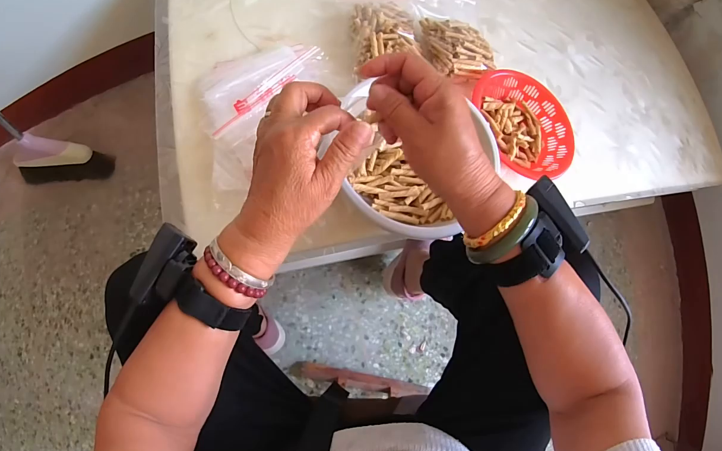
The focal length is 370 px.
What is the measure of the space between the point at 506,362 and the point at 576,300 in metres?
0.14

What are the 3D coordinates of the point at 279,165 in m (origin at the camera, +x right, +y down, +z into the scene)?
(-0.055, -0.042, 0.246)

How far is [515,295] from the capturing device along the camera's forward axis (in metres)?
0.28

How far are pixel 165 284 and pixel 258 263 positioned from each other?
0.08 m

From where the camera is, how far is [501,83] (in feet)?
1.56

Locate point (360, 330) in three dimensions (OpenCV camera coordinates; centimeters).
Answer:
(0.2, 24.6, 83.6)

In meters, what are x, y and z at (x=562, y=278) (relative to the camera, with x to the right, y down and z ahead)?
(0.156, 0.034, 0.248)

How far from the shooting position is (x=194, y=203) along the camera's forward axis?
0.41 m

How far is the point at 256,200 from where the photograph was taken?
26.1 cm

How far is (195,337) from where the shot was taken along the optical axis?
25.1cm

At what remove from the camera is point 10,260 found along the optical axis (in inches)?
28.60

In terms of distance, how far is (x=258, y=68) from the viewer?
444 mm

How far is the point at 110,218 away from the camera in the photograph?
2.647 ft

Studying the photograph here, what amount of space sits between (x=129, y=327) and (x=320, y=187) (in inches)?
8.01

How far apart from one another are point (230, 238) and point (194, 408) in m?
0.15

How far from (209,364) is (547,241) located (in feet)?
0.94

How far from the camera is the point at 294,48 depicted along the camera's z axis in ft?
1.51
